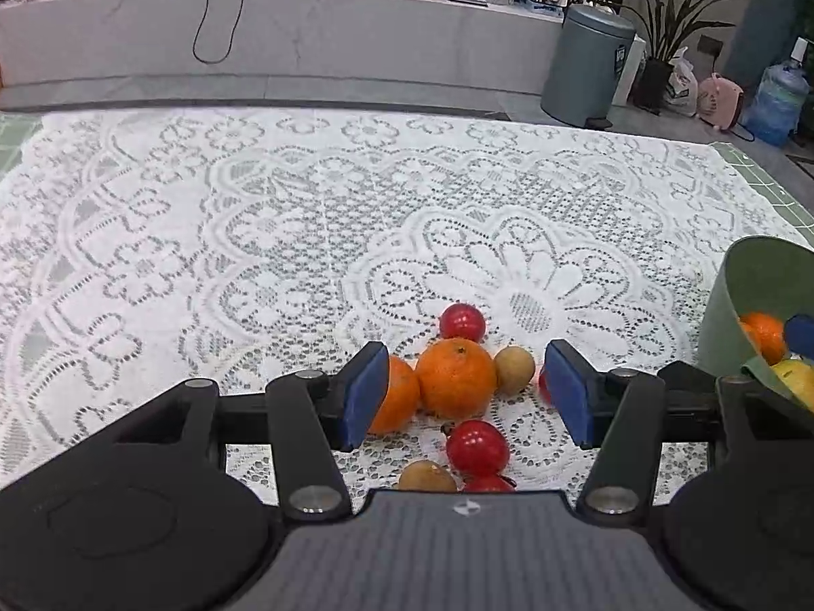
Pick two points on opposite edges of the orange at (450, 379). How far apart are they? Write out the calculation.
Real size ≈ 4.1 cm
Opposite edges: (420, 387), (495, 368)
Size in pixels = √((495 − 420)² + (387 − 368)²) = 77 px
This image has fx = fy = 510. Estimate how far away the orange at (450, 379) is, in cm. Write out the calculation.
Depth = focal length × real size ÷ size in pixels = 510 × 4.1 ÷ 77 = 27.2 cm
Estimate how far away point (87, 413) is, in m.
0.205
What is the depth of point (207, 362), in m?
0.256
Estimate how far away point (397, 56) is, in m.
1.650
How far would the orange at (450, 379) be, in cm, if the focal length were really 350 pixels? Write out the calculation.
Depth = focal length × real size ÷ size in pixels = 350 × 4.1 ÷ 77 = 18.6 cm
